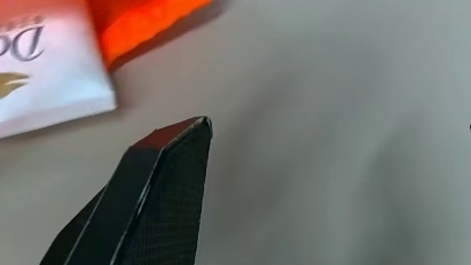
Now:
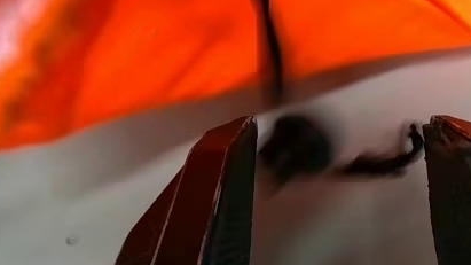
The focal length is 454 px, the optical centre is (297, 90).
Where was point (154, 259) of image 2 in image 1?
on the gripper
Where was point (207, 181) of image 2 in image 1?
on the gripper
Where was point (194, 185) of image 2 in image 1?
on the gripper
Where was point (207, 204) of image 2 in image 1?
on the gripper
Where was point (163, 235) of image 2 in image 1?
on the gripper
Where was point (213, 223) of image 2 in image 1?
on the gripper
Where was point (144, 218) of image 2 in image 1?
on the gripper
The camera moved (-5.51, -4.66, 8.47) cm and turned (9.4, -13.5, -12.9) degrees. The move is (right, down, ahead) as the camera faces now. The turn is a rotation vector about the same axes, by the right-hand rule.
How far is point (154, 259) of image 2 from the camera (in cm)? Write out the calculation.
Match in image 1: it moves with the camera, so can't triangulate
Depth ≈ 6.2 cm
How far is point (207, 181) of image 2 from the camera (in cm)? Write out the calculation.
Match in image 1: it moves with the camera, so can't triangulate
Depth ≈ 7.3 cm
